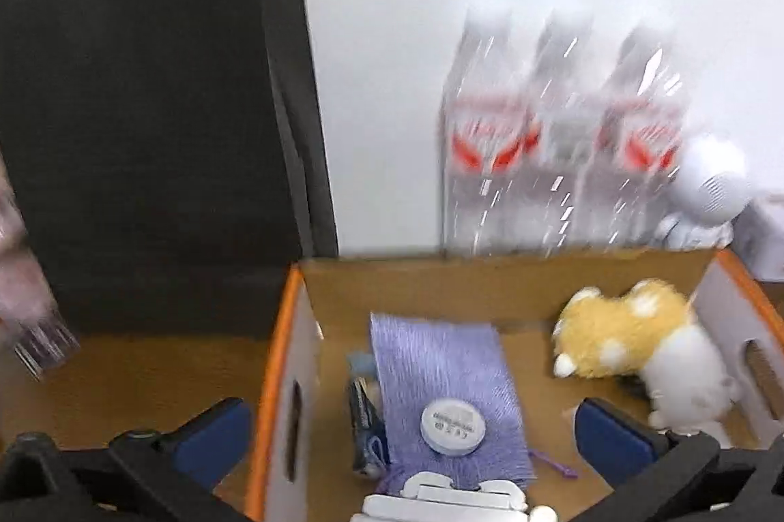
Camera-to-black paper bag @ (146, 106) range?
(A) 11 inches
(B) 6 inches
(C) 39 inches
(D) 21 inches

A

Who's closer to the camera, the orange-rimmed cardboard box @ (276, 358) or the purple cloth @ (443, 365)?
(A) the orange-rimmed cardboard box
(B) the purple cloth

A

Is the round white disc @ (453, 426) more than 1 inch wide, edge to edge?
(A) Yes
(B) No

A

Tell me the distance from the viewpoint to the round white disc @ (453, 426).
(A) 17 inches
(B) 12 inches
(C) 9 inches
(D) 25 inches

B

